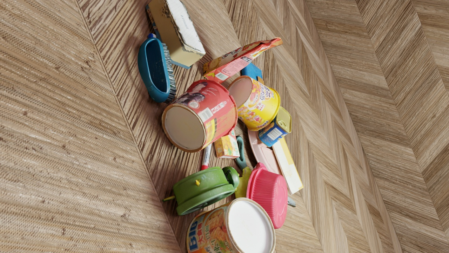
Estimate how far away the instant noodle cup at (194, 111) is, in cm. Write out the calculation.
Edge pixels: (170, 142), (228, 90)
Actual span ≈ 16.2 cm
Span in the image = √((228 − 170)² + (142 − 90)²) = 78 px
Focal length ≈ 320 px
Distance = focal length × actual span ÷ span in the image = 320 × 16.2 ÷ 78 = 66.5 cm
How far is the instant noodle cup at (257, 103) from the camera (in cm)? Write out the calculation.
Edge pixels: (233, 80), (271, 121)
Actual span ≈ 16.0 cm
Span in the image = √((271 − 233)² + (121 − 80)²) = 56 px
Distance = focal length × actual span ÷ span in the image = 320 × 16.0 ÷ 56 = 91.4 cm
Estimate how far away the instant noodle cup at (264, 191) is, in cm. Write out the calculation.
Edge pixels: (250, 175), (286, 215)
Actual span ≈ 14.1 cm
Span in the image = √((286 − 250)² + (215 − 175)²) = 54 px
Distance = focal length × actual span ÷ span in the image = 320 × 14.1 ÷ 54 = 83.6 cm
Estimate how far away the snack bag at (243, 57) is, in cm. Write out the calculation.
Edge pixels: (204, 77), (281, 39)
Actual span ≈ 23.0 cm
Span in the image = √((281 − 204)² + (77 − 39)²) = 86 px
Distance = focal length × actual span ÷ span in the image = 320 × 23.0 ÷ 86 = 85.6 cm
